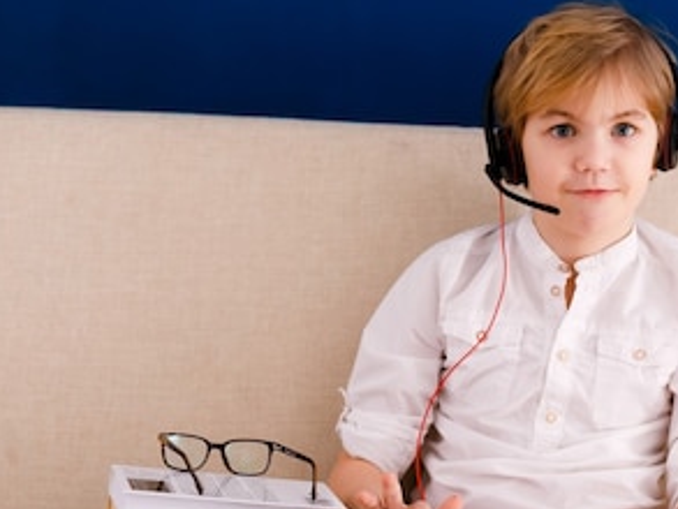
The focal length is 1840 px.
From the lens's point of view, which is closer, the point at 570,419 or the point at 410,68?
the point at 570,419

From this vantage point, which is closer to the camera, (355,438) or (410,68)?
(355,438)

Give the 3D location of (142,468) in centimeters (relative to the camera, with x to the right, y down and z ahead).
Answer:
(-22, 24, 211)

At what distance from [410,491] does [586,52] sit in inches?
22.7

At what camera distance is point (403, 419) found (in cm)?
219

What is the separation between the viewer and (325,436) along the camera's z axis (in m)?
2.33

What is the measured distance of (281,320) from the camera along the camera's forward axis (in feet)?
7.74

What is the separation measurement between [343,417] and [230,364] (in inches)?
7.9

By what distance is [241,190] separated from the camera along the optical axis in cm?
242

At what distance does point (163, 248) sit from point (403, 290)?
1.14 feet

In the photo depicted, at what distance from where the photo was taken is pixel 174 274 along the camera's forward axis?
2.40 metres

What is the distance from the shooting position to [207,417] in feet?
7.69

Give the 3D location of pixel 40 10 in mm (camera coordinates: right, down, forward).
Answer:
(-464, -379, 2895)

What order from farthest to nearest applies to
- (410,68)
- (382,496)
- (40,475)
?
1. (410,68)
2. (40,475)
3. (382,496)

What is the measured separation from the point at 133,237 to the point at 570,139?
623 mm

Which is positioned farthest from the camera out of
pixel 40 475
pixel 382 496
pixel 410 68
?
pixel 410 68

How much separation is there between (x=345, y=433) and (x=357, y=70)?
31.6 inches

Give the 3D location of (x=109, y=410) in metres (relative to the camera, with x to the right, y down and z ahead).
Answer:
(-0.29, 0.20, 2.35)

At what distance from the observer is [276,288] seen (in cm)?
237

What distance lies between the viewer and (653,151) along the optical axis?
7.01 feet

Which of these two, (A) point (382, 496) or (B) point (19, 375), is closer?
(A) point (382, 496)

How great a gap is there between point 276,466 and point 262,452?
0.26 feet

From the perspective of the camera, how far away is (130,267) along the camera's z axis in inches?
94.6
